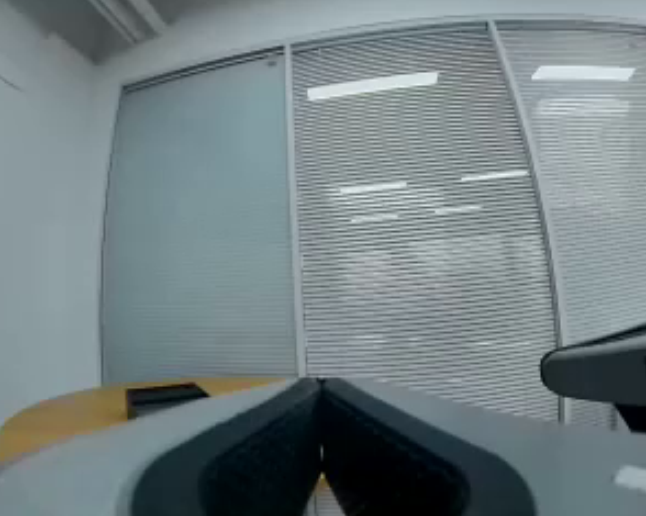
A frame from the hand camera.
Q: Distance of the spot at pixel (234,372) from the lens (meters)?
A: The depth is 1.48 m.
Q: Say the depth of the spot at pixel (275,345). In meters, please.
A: It's 1.46 m away.
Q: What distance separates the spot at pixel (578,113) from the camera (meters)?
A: I'd say 1.36 m.
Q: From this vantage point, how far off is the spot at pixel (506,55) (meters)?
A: About 1.44 m.
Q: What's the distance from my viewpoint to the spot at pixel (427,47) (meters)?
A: Depth: 1.52 m.
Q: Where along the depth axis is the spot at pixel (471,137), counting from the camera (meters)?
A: Its depth is about 1.43 m.
